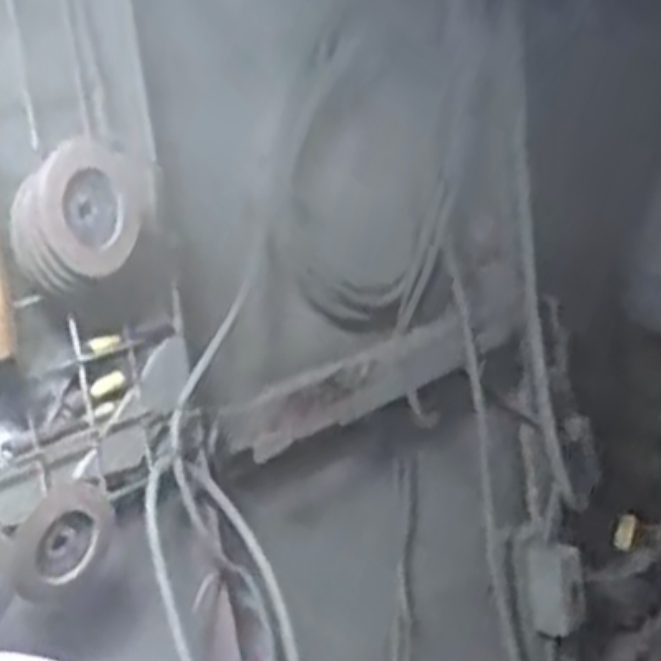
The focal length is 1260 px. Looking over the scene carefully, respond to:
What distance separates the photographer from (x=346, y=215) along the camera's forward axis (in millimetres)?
1256

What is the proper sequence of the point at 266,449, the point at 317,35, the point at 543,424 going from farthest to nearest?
the point at 543,424 → the point at 317,35 → the point at 266,449

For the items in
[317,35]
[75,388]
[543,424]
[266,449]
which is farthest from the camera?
[543,424]

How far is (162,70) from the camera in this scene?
4.030 feet

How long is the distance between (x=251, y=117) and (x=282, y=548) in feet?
1.344

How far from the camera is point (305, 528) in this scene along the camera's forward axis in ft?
3.919

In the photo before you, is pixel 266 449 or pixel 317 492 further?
pixel 317 492

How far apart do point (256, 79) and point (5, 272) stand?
427 mm

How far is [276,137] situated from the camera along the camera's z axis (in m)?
1.188

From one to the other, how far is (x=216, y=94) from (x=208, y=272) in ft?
0.574

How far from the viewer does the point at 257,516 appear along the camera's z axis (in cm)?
118.7

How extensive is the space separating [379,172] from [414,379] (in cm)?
20.1

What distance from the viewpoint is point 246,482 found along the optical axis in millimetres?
1153

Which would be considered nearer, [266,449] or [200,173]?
[266,449]

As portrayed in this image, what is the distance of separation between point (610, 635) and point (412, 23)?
71.4 centimetres

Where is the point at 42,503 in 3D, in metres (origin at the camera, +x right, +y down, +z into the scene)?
(-0.193, 0.116, 0.832)

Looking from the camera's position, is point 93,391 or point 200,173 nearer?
point 93,391

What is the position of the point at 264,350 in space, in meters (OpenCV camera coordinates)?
(-0.064, 0.019, 1.215)

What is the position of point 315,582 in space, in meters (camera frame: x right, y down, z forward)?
(-0.014, 0.244, 1.219)

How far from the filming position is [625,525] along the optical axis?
1549 mm

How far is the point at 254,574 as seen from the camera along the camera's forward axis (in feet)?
3.250

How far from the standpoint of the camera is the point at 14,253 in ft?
2.670

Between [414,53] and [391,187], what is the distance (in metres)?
0.139
